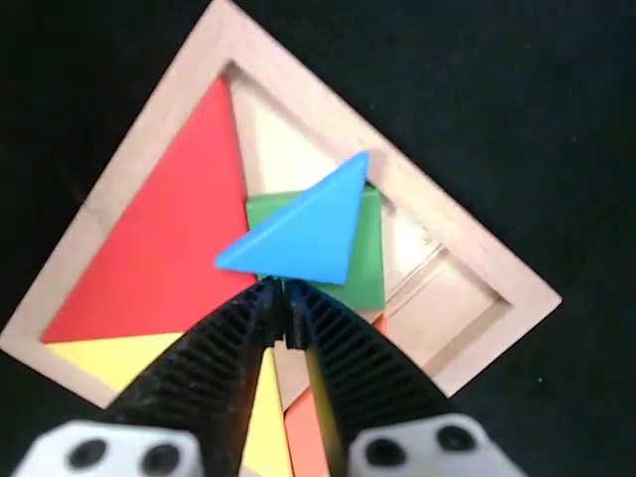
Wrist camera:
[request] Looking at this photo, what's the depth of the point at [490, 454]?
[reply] about 73 mm
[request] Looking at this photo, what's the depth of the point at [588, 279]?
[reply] about 140 mm
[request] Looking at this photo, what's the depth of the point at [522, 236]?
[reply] about 134 mm
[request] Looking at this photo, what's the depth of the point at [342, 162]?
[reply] about 124 mm
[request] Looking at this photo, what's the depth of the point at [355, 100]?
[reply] about 120 mm
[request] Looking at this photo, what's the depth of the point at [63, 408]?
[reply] about 154 mm
